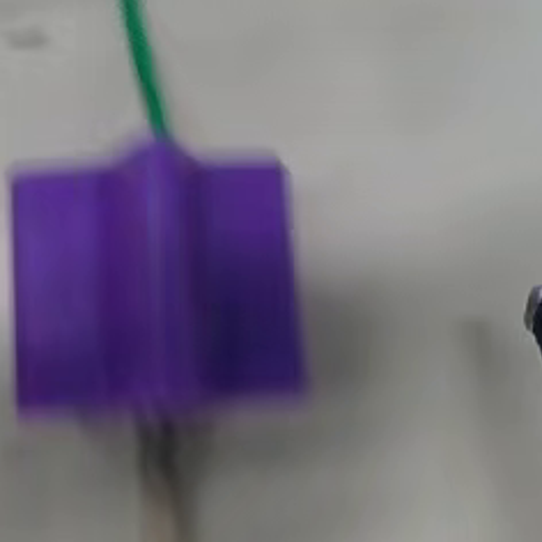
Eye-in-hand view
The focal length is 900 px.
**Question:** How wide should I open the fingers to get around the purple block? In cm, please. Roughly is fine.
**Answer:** 3 cm

